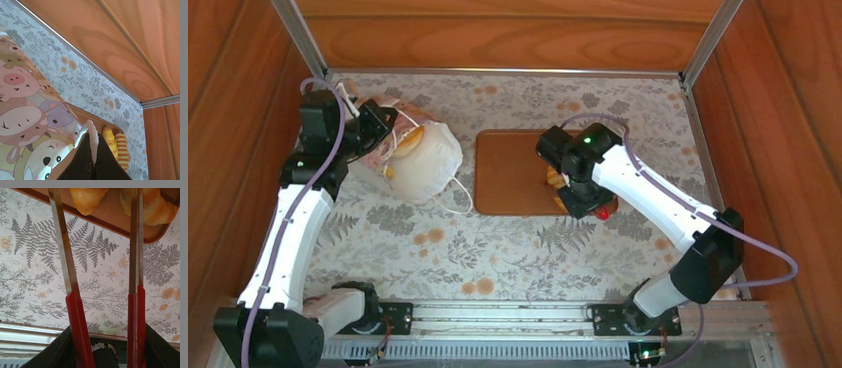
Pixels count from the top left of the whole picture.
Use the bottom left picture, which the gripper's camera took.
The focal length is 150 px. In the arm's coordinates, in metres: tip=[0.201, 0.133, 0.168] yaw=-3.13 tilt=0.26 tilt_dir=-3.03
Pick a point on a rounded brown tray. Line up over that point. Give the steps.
Rounded brown tray: pixel (115, 220)
Spot straight below the gripper: (80, 258)
Error right in the image ≈ 0.057 m
Error up in the image ≈ 0.056 m
Image right, in the arm's axes = (cos(yaw), sin(yaw)) = (cos(-3.13), sin(-3.13)) = (-1.000, -0.012)
Image up, in the arm's axes = (-sin(yaw), cos(yaw)) = (0.012, -1.000)
Move = error right × image right + error up × image up = 0.057 × (-1.000, -0.012) + 0.056 × (0.012, -1.000) = (-0.056, -0.057) m
Goal = tip + move = (0.201, 0.133) + (-0.056, -0.057) = (0.145, 0.076) m
Distance to move = √((-0.056)² + (-0.057)²) = 0.080 m
Lined up to begin with (within 0.02 m)? 0.080 ≥ 0.02, so no
